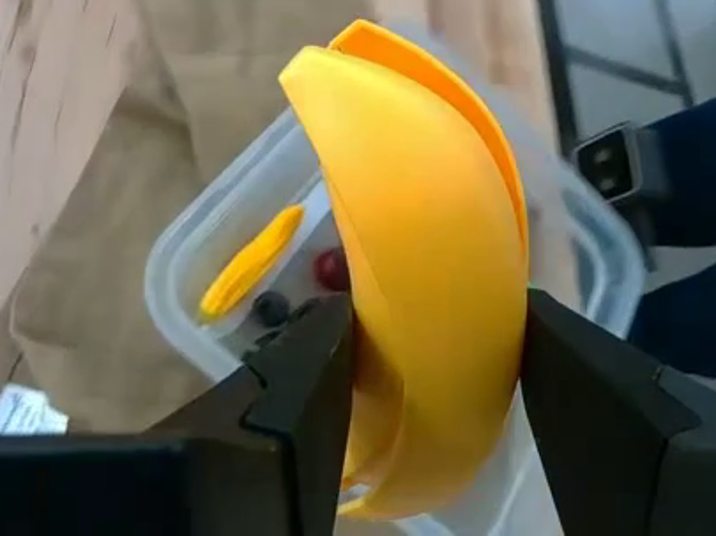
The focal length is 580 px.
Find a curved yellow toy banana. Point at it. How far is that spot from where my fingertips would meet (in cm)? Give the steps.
Where the fingertips would meet: at (445, 322), depth ≈ 11.0 cm
Curved yellow toy banana: at (402, 128), depth ≈ 8.7 cm
Ahead = object depth - fingertip depth = 8.7 - 11.0 = -2.3 cm
Right of the fingertips ≈ -0.9 cm
Down from the fingertips ≈ -3.3 cm
Straight-line distance = sqrt(ahead^2 + right^2 + down^2) = sqrt((-2.3)^2 + (-0.9)^2 + (-3.3)^2) = 4.1 cm
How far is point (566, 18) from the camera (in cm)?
200.4
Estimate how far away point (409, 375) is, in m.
0.091
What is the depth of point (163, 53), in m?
0.274
